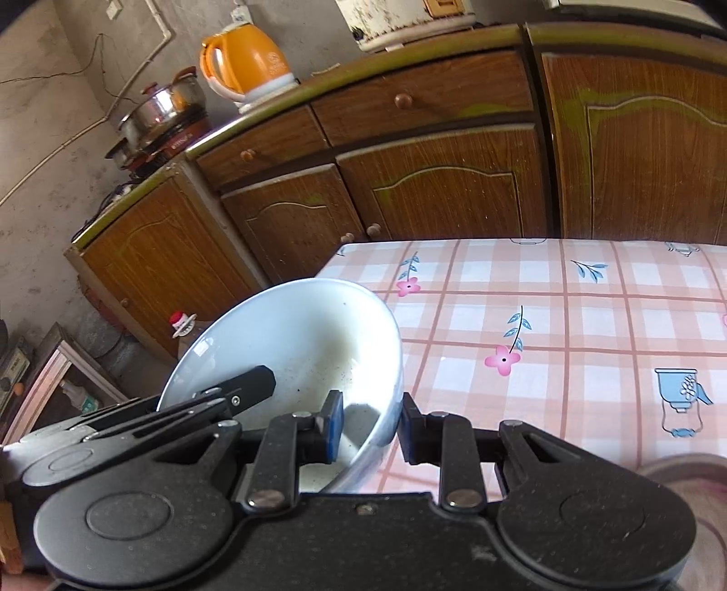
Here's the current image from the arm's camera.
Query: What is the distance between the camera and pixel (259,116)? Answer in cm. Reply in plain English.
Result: 51.5 cm or so.
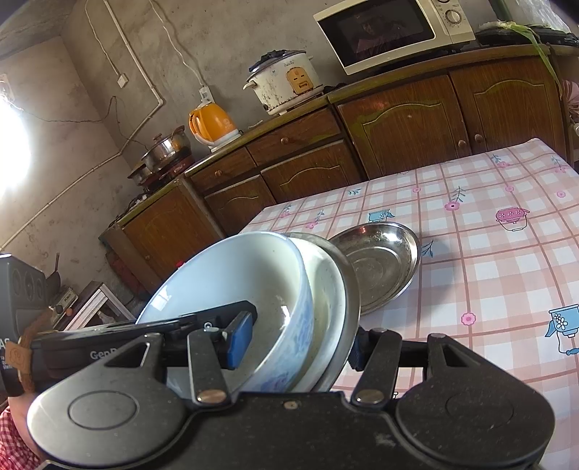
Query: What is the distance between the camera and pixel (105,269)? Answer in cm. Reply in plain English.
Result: 173.9 cm or so.
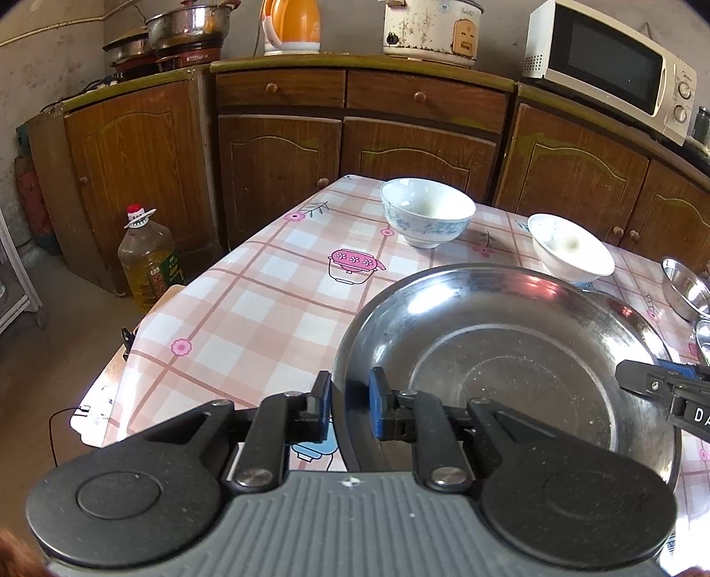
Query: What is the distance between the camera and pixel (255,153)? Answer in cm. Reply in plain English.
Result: 80.7 cm or so.
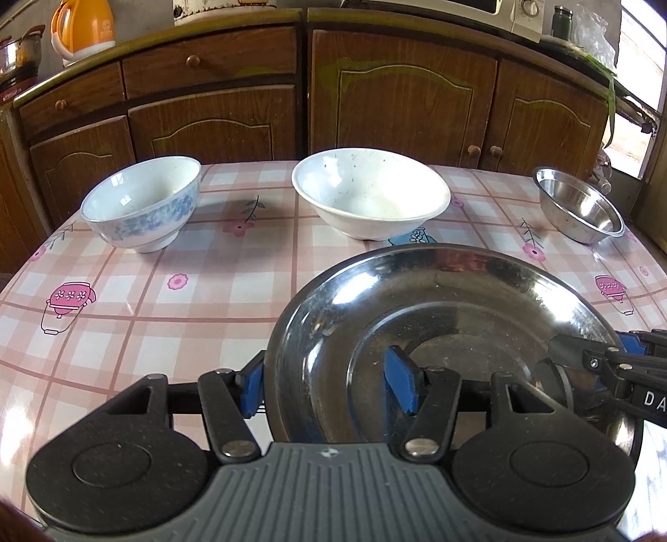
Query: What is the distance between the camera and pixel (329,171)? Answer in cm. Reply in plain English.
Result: 32.1 cm or so.
